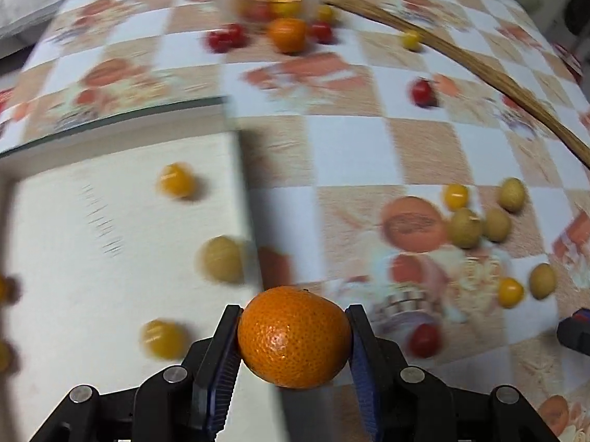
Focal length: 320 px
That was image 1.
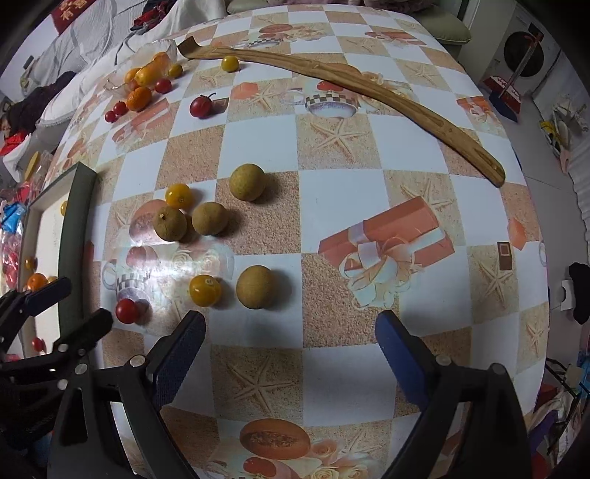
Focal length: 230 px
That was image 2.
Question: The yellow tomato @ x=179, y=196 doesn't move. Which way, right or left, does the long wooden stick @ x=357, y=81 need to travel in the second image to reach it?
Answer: left

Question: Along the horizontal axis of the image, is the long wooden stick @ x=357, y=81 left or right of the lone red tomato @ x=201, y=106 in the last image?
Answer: right

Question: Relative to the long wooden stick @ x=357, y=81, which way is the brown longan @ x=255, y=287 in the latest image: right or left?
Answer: left

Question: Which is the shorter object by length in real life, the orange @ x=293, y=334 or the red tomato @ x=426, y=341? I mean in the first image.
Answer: red tomato

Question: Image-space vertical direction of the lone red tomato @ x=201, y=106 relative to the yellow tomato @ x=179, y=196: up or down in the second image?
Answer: up

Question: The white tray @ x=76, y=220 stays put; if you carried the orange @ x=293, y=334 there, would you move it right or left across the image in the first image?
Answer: left

